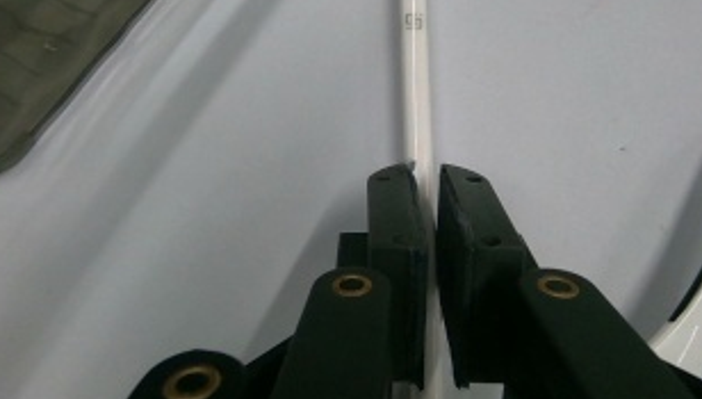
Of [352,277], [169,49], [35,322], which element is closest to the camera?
[352,277]

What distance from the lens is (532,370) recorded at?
67mm

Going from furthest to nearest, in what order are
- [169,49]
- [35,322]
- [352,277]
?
[169,49] > [35,322] > [352,277]

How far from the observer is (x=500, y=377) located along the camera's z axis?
7.9 cm

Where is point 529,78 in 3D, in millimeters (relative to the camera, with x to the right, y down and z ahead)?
(49, -33, 131)

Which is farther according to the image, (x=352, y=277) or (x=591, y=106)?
(x=591, y=106)

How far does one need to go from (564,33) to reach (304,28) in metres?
0.074

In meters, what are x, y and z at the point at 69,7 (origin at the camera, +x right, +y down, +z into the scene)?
(-0.064, -0.044, 0.114)

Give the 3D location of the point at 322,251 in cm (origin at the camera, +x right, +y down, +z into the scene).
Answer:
(-0.6, 1.2, 11.4)

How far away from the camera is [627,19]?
0.138 meters

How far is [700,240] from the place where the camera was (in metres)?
0.114

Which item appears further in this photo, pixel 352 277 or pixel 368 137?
pixel 368 137

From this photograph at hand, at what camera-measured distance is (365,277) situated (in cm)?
7.3

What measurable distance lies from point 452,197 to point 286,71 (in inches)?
2.59

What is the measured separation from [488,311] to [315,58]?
86 mm

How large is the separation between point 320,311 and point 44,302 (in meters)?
0.076

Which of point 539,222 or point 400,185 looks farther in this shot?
point 539,222

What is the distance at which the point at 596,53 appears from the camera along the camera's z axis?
0.134 meters

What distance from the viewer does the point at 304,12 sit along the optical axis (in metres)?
0.139

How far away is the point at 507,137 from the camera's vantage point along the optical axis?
0.124 meters

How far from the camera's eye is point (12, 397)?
10.4 cm

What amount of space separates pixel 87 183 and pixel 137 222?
16 mm

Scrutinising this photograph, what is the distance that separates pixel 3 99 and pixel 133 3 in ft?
0.132
